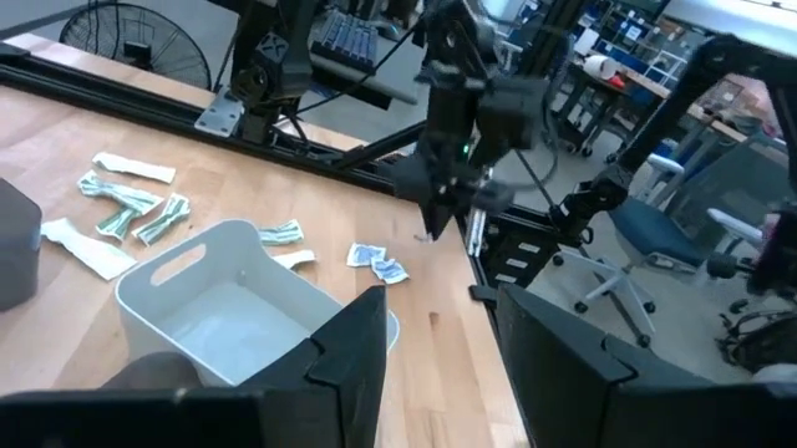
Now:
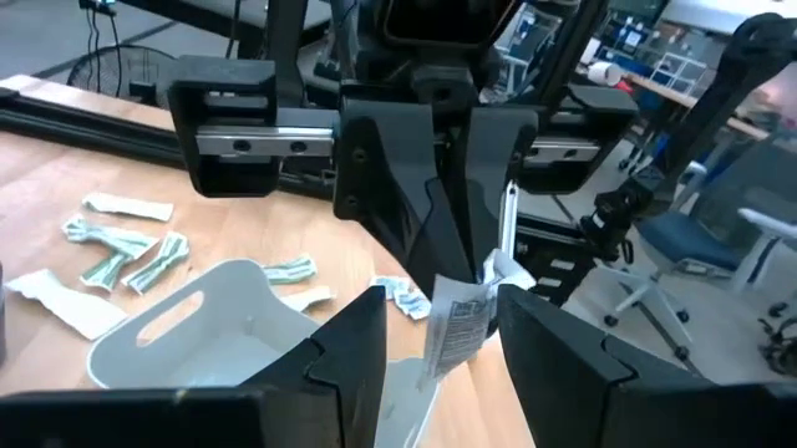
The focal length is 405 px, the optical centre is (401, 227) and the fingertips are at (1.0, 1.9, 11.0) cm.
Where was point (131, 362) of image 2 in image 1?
[146, 299]
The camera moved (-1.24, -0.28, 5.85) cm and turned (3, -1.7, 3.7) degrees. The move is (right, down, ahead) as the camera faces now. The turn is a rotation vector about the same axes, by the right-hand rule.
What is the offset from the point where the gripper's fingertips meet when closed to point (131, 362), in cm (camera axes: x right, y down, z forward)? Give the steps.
Match in image 1: (146, 299)
Lens distortion: small
Without the rotation = (146, 299) rotated by (-3, 1.7, -3.7) degrees = (165, 336)
Shift in x = 165 - 131 = 34 px
Pixels from centre = 165 - 401 = -236 px
Depth = (focal length * move right - pixels from centre * move ahead) / shift = (405 * (-1.24) - (-236) * 5.85) / 34 = (-502.2 - (-1380.6)) / 34 = 878.4 / 34 = 25.8 cm
Right of the camera: about -17.5 cm
Down from the camera: about 8.7 cm
From the fingertips = (right, down, depth) - fingertips = (-17.5, 8.7, 25.8) - (1.0, 1.9, 11.0) = (-18.5, 6.8, 14.8) cm
Between the fingers? no
